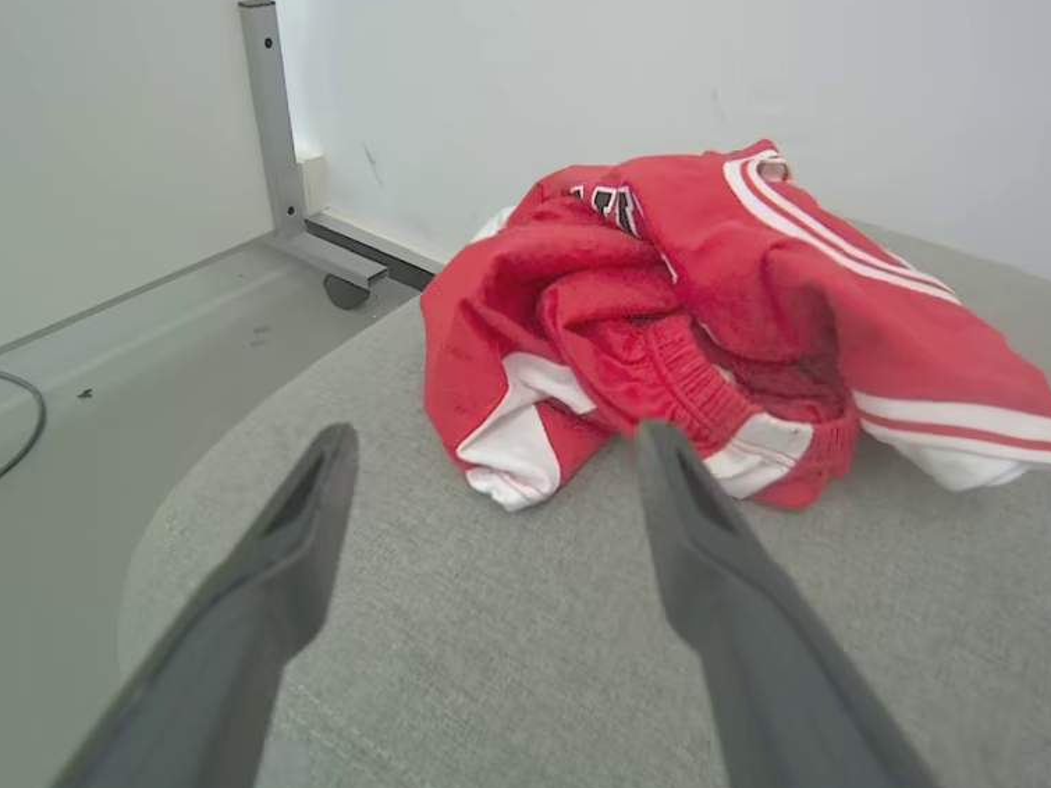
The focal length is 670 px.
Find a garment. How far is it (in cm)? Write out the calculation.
Position in the image: (663, 295)
Opposite edges: (426, 362), (960, 304)
Size in pixels = sqrt((960 - 426)^2 + (362 - 304)^2) = 537 px
Actual size ≈ 21.3 cm
Depth = focal length * actual size / size in pixels = 670 * 21.3 / 537 = 26.6 cm
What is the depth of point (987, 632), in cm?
22.2
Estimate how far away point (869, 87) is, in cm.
58.8
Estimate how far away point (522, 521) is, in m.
0.26
